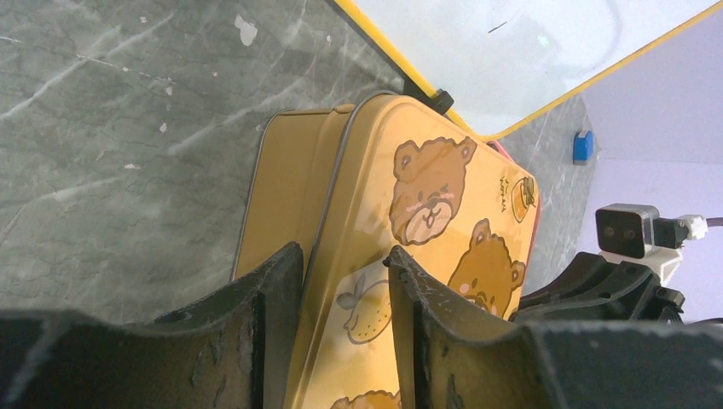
What's the range from the camera to the spot at x=250, y=22? Reply in plain English.
The estimated depth of the spot at x=250, y=22 from the camera is 17.7 centimetres.
Report the depth value at the spot at x=184, y=301. Reply in plain English.
Along the camera's viewing axis, the spot at x=184, y=301 is 17.4 centimetres out.
Can you tell how far the spot at x=199, y=267 is from the camera? Reply in plain English.
The camera is separated from the spot at x=199, y=267 by 17.7 centimetres.
